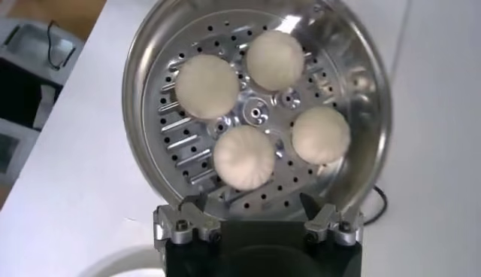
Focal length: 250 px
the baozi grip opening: 0.07 m
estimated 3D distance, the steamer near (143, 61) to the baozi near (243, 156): 0.14 m
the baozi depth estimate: 0.27 m
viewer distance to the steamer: 0.25 m
